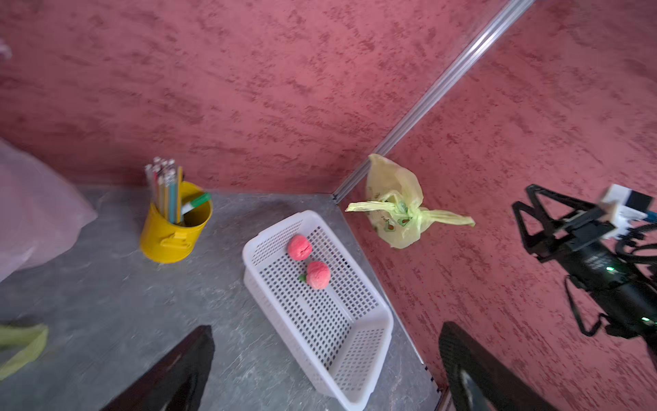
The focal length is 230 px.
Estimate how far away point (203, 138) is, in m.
0.482
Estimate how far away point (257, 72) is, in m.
0.423
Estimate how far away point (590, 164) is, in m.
0.539
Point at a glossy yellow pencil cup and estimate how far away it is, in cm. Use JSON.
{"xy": [167, 243], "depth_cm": 39.0}
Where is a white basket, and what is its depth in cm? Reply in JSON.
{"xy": [332, 324], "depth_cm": 58.5}
